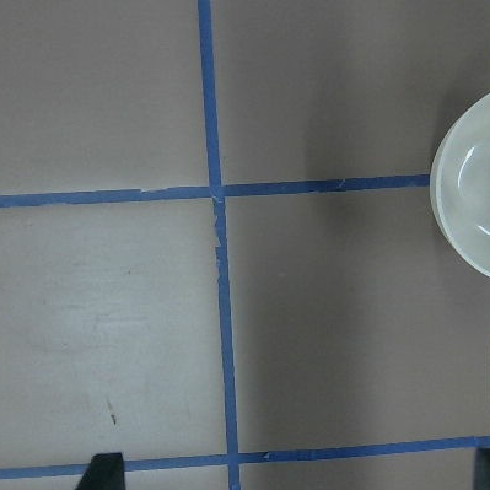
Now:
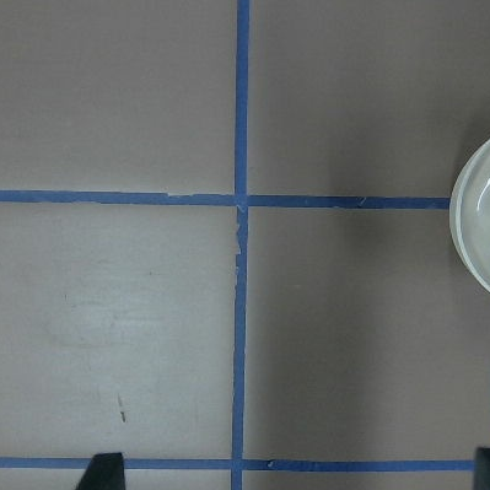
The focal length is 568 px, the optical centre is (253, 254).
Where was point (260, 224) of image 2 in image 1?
[238, 214]
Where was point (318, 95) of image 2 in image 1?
[289, 77]
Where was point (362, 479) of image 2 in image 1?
[360, 464]
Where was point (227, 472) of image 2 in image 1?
[224, 467]
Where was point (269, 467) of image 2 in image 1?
[266, 459]
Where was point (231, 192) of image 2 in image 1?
[206, 183]
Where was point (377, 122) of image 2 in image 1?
[351, 101]
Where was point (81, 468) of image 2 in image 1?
[76, 474]
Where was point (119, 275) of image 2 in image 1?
[98, 277]
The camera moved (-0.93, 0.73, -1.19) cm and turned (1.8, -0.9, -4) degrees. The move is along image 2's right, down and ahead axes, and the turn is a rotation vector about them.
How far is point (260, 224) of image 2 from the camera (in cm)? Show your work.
Same point in image 1: (238, 214)
Lens distortion: small
With the camera's turn undone = (238, 214) rotated by (-1.8, 0.9, 4) degrees = (249, 231)
Parallax in x = 249 - 260 = -11 px
Pixels from centre = 249 - 253 = -4 px
Depth = (focal length * move right - pixels from centre * move ahead) / parallax = (568 * (-0.93) - (-4) * (-1.19)) / (-11) = (-528.24 - 4.76) / (-11) = -533 / (-11) = 48.5 cm
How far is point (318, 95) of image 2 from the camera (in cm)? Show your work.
Same point in image 1: (289, 77)
Lens distortion: small
With the camera's turn undone = (289, 77) rotated by (-1.8, 0.9, 4) degrees = (309, 99)
Parallax in x = 309 - 318 = -9 px, too small to triangulate
Depth by eye: about 47.8 cm
